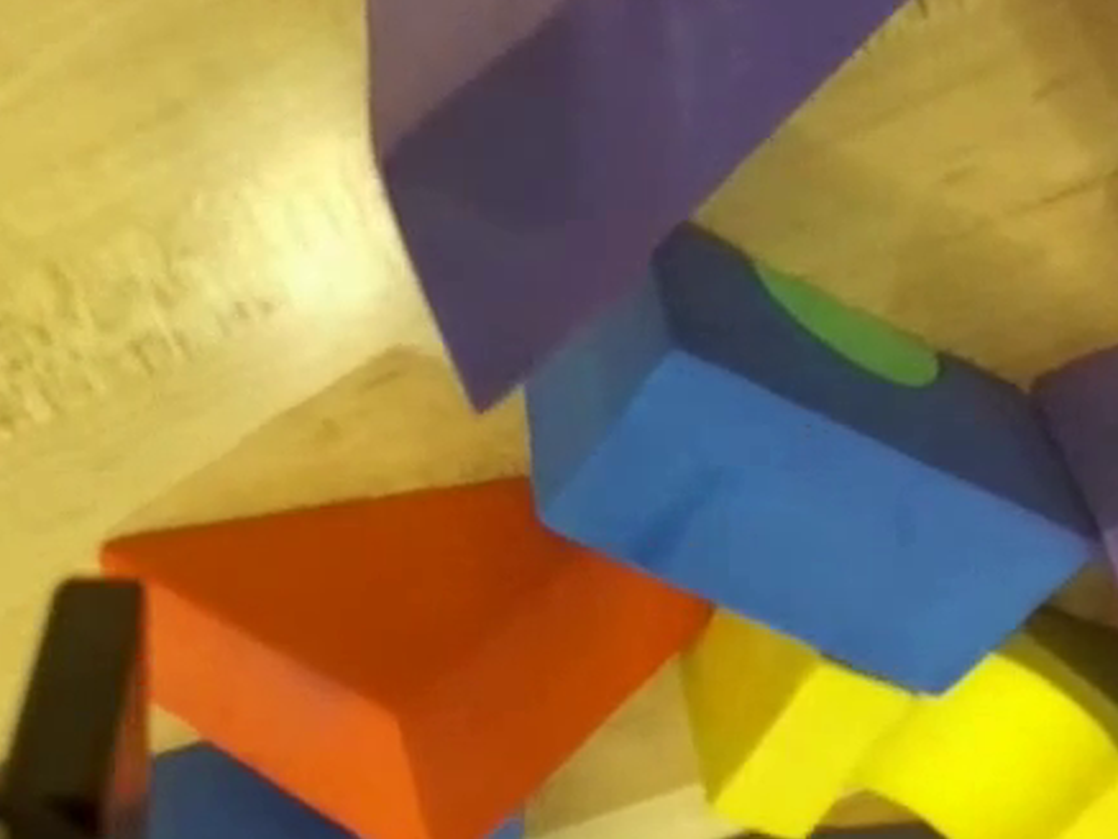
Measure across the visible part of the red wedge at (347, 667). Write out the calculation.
Physical size ≈ 6.0 cm
Opposite edges: (271, 778), (474, 483)
Size in the image = √((474 − 271)² + (778 − 483)²) = 358 px
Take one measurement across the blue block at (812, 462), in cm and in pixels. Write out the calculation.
Physical size ≈ 5.1 cm
Opposite edges: (737, 615), (880, 326)
Size in the image = √((880 − 737)² + (615 − 326)²) = 322 px
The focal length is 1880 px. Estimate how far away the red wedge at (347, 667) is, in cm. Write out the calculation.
Depth = focal length × physical size / size in the image = 1880 × 6.0 / 358 = 31.5 cm
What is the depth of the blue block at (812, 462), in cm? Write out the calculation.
Depth = focal length × physical size / size in the image = 1880 × 5.1 / 322 = 29.8 cm
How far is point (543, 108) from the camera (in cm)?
21.4
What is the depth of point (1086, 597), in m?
0.33
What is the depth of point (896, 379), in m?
0.28
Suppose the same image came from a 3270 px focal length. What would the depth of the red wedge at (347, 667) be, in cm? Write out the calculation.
Depth = focal length × physical size / size in the image = 3270 × 6.0 / 358 = 54.8 cm
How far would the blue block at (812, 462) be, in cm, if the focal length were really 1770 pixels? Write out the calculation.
Depth = focal length × physical size / size in the image = 1770 × 5.1 / 322 = 28.0 cm
